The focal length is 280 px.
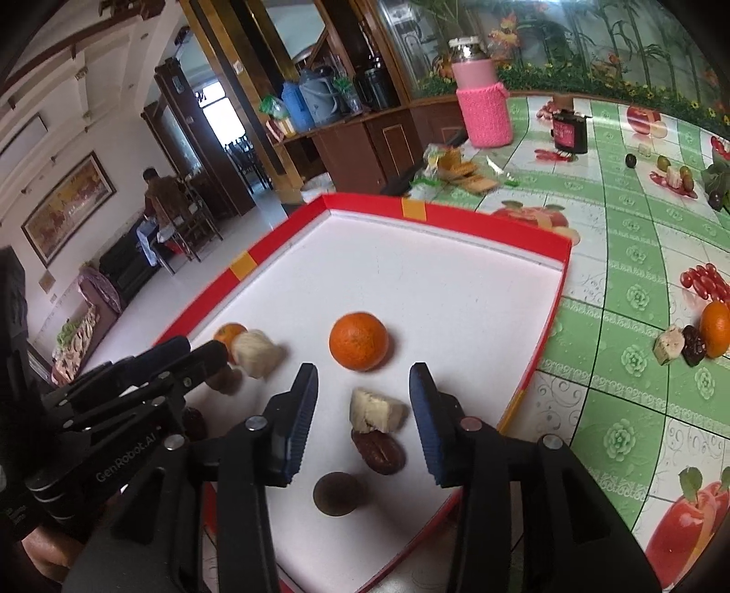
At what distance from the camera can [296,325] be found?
0.674 ft

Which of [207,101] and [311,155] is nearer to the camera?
[311,155]

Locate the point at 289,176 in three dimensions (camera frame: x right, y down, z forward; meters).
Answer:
(-0.559, -0.949, 1.954)

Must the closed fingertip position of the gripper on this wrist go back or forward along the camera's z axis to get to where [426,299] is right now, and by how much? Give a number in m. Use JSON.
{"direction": "forward", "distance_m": 0.054}

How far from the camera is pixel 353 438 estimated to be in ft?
0.41

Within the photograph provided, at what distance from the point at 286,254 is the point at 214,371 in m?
0.17

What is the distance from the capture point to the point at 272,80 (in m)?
1.45

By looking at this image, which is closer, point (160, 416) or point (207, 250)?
point (160, 416)

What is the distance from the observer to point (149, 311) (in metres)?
2.38

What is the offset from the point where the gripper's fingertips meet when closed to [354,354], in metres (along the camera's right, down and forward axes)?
(-0.005, -0.009, 0.014)

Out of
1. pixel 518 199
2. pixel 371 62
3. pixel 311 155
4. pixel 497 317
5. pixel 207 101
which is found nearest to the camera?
pixel 497 317

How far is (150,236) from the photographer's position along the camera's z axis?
8.542ft

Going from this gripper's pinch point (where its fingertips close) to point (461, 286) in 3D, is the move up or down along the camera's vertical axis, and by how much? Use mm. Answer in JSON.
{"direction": "up", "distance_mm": 46}

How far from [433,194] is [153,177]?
3226 mm

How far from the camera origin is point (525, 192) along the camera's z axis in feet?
0.80

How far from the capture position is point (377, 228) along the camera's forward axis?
0.26m

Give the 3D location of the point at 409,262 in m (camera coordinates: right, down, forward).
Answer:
(0.037, -0.029, 0.213)

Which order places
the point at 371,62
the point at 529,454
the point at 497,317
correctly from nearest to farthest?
the point at 529,454, the point at 497,317, the point at 371,62

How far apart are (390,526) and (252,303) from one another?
211 mm

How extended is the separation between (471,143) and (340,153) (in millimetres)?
1215

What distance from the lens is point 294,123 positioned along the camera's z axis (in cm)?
145.7

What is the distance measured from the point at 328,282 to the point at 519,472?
0.20 m

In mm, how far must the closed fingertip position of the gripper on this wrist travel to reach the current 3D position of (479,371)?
62

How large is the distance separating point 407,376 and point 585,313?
0.12 meters

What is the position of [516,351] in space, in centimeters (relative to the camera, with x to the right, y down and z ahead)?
(8.5, 2.8, 13.6)

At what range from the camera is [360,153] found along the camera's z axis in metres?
1.34
